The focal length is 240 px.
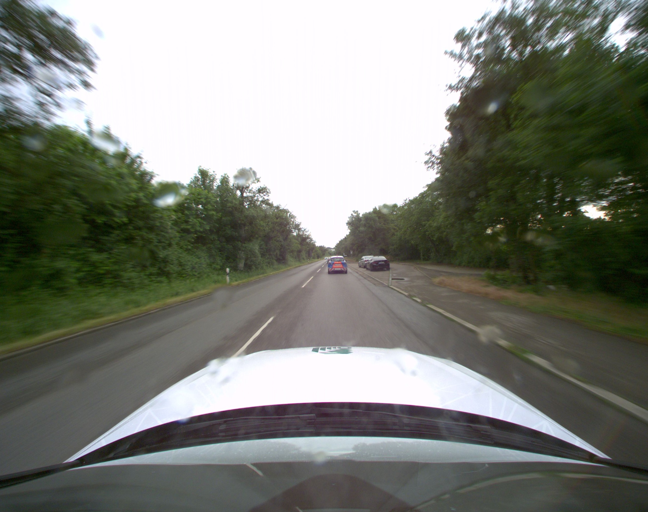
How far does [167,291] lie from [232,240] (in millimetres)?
11625

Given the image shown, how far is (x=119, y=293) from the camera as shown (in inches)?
402

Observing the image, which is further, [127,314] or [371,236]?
[371,236]

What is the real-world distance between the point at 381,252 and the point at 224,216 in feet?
123

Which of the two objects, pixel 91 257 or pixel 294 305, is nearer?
pixel 294 305

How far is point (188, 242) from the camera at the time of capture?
720 inches

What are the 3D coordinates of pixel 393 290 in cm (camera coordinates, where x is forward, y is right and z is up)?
(1085, 290, -158)

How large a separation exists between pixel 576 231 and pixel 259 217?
19.6 metres

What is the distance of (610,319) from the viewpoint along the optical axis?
14.9 feet

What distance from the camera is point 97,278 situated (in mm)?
10174

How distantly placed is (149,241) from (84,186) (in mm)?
6331

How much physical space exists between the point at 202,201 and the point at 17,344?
14.9 m

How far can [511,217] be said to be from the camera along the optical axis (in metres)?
8.88

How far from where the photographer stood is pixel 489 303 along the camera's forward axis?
684 centimetres

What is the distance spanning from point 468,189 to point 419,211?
2198cm

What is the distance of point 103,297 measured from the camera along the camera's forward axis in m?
9.08

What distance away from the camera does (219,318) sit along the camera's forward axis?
6.38m

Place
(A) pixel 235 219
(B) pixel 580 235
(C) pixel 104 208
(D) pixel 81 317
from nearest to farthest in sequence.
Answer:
(B) pixel 580 235 → (D) pixel 81 317 → (C) pixel 104 208 → (A) pixel 235 219

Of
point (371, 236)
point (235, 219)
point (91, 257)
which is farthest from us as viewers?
point (371, 236)

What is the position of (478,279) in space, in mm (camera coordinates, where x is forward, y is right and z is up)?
(12645, 7806, -1305)

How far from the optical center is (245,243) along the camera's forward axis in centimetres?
2458

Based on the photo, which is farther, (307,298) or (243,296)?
(243,296)

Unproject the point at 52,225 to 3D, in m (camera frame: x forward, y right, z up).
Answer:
(7.79, -8.86, 0.91)
